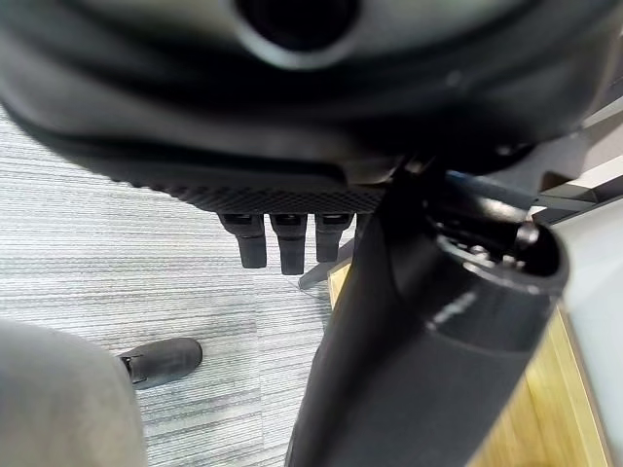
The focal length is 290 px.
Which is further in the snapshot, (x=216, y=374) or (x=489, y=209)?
(x=216, y=374)

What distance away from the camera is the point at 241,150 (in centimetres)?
5.6

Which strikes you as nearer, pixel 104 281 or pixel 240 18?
pixel 240 18

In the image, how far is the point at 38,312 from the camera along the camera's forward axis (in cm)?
45.9

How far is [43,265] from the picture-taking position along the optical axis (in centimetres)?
47.2

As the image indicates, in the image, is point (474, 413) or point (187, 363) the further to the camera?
point (187, 363)

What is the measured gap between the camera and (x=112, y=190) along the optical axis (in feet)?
1.713

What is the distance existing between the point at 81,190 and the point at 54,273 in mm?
145

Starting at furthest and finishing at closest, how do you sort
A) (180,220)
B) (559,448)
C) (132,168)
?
1. (180,220)
2. (559,448)
3. (132,168)

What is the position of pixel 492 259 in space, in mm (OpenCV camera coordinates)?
(33, 3, 58)

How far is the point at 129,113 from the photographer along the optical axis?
0.049 m

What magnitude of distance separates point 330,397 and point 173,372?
496 mm

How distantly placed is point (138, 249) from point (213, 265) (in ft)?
0.416

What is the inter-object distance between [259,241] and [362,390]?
104 mm

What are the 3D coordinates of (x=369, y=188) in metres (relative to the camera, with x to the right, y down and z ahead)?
(0.011, -0.015, 0.077)

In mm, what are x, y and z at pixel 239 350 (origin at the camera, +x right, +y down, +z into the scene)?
(-160, 198, 554)

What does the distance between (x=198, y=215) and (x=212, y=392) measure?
0.324 meters

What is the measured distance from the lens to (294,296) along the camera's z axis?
609mm

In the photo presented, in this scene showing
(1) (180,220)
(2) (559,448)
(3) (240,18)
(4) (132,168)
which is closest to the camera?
(3) (240,18)

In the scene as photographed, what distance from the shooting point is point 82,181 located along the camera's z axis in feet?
1.667

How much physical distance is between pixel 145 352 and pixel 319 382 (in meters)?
0.492

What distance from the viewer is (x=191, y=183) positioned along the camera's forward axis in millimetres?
66

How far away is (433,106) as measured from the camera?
0.049m
